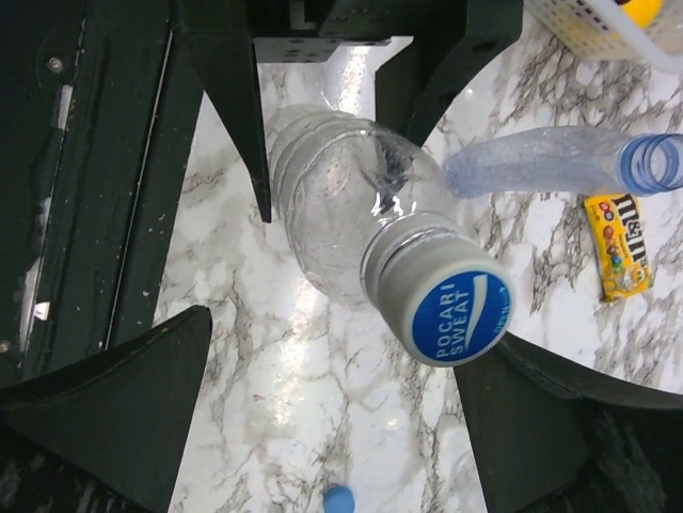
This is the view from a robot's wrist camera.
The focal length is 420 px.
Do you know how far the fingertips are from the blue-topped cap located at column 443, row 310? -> 6.4 cm
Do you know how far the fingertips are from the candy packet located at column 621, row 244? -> 41.9 cm
